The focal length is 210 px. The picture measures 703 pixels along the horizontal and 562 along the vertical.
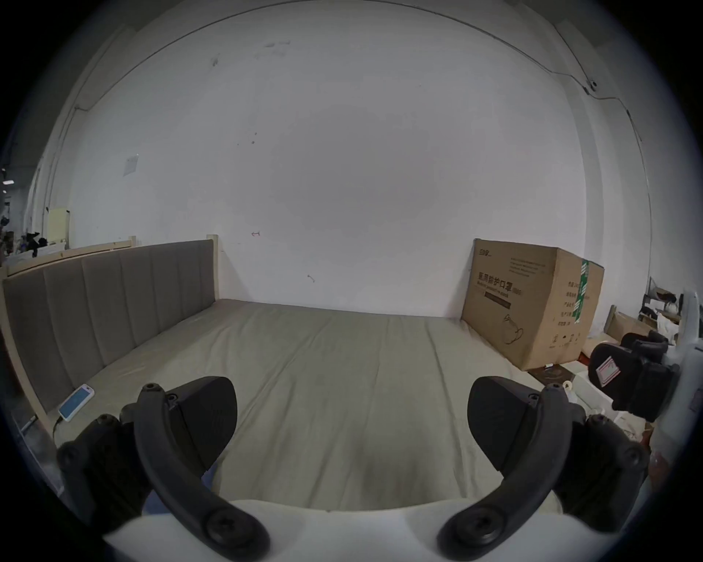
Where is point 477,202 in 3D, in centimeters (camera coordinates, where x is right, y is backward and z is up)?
(74.5, -103.3, 47.2)

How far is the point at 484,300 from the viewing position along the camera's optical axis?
3.159 feet

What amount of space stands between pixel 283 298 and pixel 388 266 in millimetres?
615

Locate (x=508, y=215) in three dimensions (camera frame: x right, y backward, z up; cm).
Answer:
(99.2, -104.0, 42.5)

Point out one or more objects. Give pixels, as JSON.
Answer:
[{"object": "shirt", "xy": [207, 480]}, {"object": "phone", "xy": [77, 401]}, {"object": "headboard", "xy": [114, 303]}]

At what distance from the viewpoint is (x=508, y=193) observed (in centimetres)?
100.5

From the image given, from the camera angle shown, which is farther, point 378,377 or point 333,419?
point 378,377

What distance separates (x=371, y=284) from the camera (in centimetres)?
113.6

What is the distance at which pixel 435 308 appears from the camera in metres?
1.18

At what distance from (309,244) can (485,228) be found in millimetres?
1041

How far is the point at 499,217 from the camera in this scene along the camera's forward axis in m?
1.05

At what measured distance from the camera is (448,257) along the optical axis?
111.3cm

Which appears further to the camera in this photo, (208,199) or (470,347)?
(208,199)

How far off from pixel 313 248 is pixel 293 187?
354 millimetres

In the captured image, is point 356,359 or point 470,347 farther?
point 470,347

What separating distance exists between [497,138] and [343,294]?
1.42m

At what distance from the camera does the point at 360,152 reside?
977mm

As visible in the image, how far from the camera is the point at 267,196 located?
1020 mm
